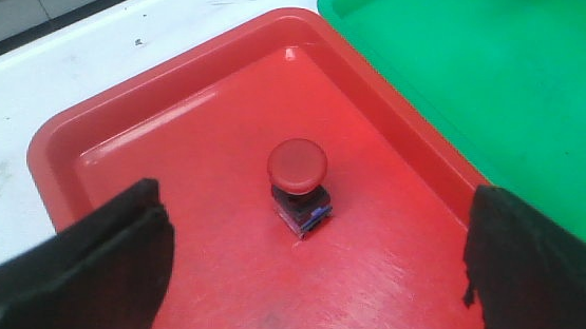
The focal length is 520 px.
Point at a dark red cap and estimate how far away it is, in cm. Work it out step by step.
Position in the image: (297, 163)
Opposite edges: (267, 166), (326, 166)
Span in pixels = 326 - 267 = 59 px
True span: about 3.6 cm
Distance = focal length * true span / span in pixels = 520 * 3.6 / 59 = 31.7 cm
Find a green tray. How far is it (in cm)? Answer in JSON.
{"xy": [522, 47], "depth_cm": 47.8}
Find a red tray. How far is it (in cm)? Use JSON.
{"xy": [353, 301], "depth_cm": 34.5}
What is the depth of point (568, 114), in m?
0.431
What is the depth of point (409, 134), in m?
0.394
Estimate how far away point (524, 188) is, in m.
0.393
